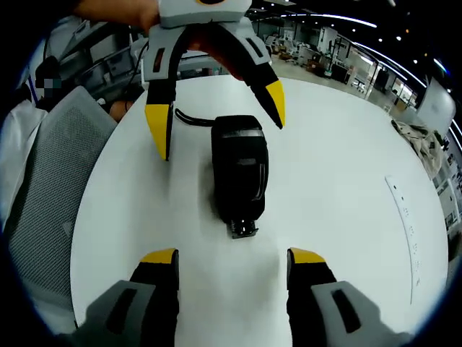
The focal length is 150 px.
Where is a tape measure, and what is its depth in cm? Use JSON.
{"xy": [240, 170], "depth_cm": 11.1}
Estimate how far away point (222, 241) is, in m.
0.146
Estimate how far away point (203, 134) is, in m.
0.241
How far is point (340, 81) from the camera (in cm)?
303.7
